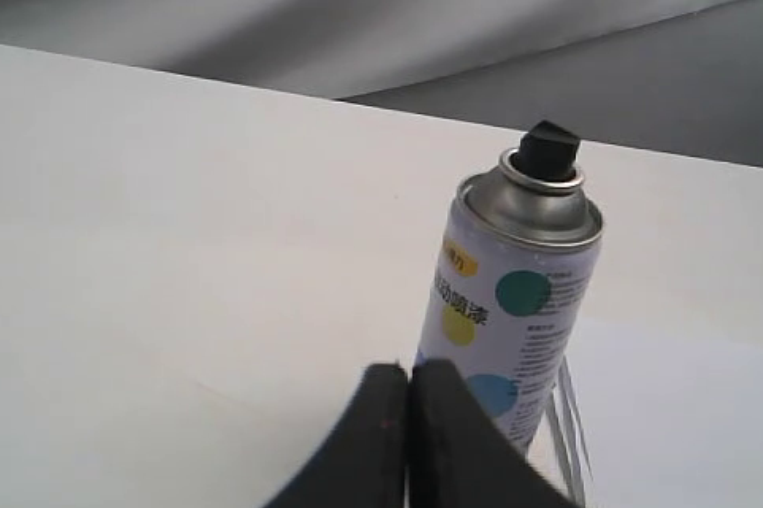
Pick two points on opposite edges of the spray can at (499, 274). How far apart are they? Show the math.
Real size: about 4.7 cm
Edges: (439, 254), (579, 301)
Size in the image = sqrt((579 - 439)^2 + (301 - 254)^2) = 148 px
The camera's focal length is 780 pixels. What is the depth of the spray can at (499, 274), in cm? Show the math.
Depth = focal length * real size / size in the image = 780 * 4.7 / 148 = 24.8 cm
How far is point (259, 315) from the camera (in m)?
0.418
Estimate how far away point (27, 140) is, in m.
0.541
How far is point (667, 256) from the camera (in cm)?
53.4
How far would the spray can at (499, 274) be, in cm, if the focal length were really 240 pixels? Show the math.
Depth = focal length * real size / size in the image = 240 * 4.7 / 148 = 7.6 cm
